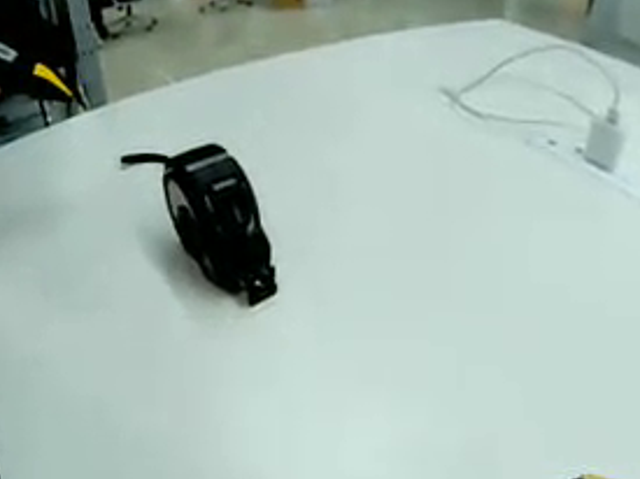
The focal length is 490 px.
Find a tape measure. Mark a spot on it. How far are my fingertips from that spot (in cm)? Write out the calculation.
Where the fingertips would meet: pixel (301, 463), depth ~ 12.5 cm
Tape measure: pixel (215, 217), depth ~ 31.4 cm
Forward = object depth - fingertip depth = 31.4 - 12.5 = 18.9 cm
Right of the fingertips ~ -5.0 cm
Down from the fingertips ~ -7.5 cm
Total distance = sqrt(forward**2 + right**2 + down**2) = sqrt(18.9**2 + (-5.0)**2 + (-7.5)**2) = 20.9 cm
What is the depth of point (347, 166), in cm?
45.2
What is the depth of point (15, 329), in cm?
31.1
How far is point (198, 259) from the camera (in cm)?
35.0
